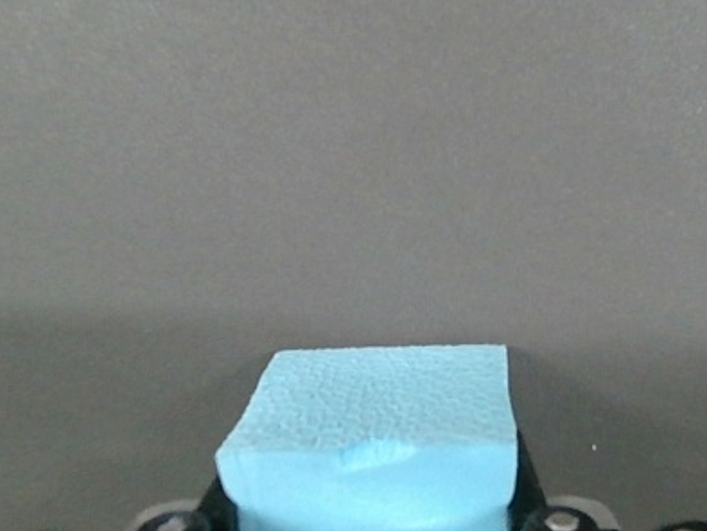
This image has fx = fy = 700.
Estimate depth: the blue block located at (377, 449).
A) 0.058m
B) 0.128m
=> B
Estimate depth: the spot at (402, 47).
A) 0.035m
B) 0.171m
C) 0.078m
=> B
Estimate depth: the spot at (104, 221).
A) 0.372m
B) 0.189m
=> B
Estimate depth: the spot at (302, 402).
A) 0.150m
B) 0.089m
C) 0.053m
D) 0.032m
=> A
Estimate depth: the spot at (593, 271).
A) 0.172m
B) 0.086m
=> A
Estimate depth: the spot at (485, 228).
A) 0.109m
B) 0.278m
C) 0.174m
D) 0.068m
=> C
